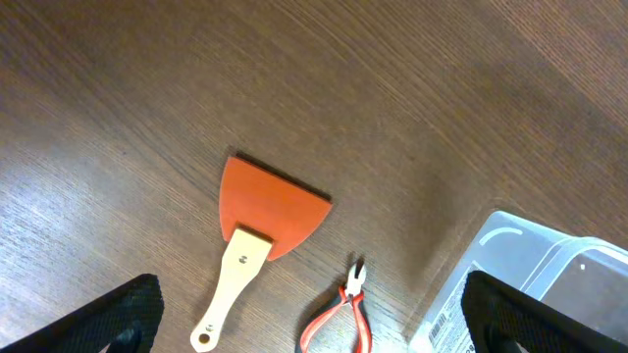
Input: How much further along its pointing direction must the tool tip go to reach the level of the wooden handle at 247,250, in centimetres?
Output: 14.8
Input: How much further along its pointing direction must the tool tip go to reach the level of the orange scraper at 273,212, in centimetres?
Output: 16.4
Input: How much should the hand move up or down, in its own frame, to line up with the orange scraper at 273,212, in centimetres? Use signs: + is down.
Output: 7.7
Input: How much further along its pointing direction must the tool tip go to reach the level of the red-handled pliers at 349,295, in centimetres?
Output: 14.7
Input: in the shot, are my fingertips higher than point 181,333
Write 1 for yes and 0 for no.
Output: 1
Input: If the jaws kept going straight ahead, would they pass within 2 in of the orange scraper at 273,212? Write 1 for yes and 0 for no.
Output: 0
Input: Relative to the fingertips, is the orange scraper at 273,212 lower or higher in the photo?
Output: higher
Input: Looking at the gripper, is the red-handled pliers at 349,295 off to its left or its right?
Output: right
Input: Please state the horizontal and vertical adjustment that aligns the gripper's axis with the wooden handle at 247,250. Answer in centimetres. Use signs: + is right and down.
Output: (-5.8, 10.6)
